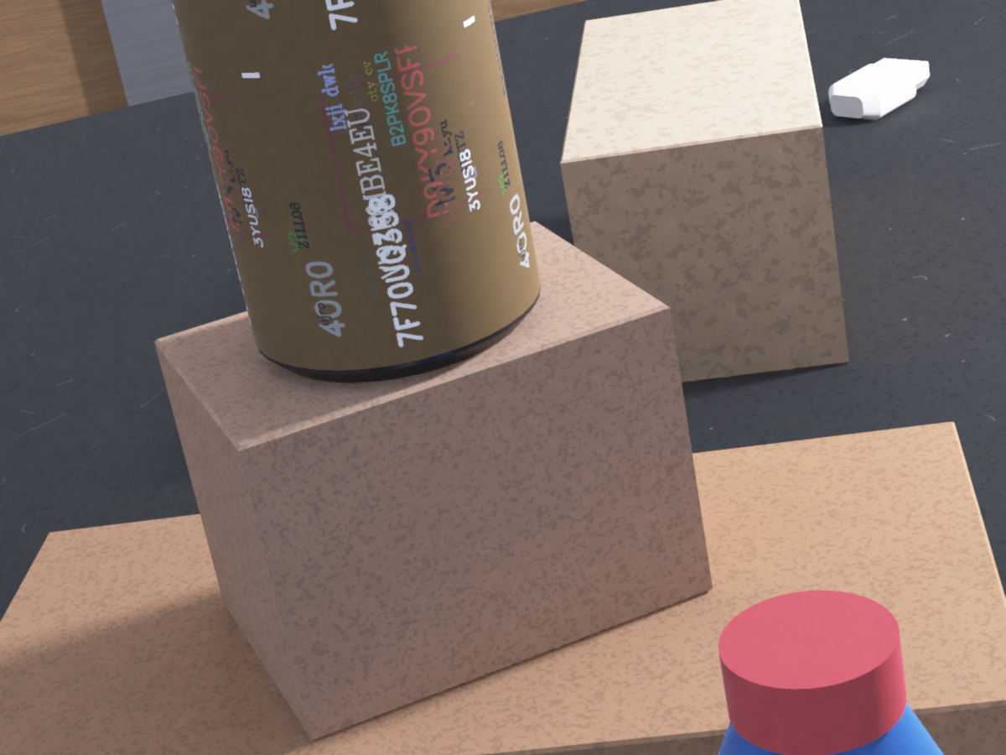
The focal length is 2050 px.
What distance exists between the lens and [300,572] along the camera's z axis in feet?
1.44

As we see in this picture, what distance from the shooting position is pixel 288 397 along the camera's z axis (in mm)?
444

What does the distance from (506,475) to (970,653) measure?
0.352 feet

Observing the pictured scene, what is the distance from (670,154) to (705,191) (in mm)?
17

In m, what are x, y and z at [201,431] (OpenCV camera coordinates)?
(-0.068, 0.012, 0.464)

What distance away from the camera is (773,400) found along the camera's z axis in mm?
673

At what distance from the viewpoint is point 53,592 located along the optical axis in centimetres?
54.1

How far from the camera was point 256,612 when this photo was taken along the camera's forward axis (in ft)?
1.55

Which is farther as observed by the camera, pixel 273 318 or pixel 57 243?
pixel 57 243

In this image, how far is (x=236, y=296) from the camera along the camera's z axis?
848 millimetres

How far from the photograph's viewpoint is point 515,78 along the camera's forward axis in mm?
1069

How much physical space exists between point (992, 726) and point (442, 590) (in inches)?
4.77

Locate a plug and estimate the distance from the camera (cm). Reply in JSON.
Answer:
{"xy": [878, 89], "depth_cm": 90.2}

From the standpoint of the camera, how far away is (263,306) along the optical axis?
0.45 meters

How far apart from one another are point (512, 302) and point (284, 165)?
60 millimetres

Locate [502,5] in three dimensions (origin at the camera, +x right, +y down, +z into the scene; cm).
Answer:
(-0.1, -50.8, 280.9)

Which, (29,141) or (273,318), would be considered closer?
(273,318)

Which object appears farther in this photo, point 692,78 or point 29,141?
point 29,141
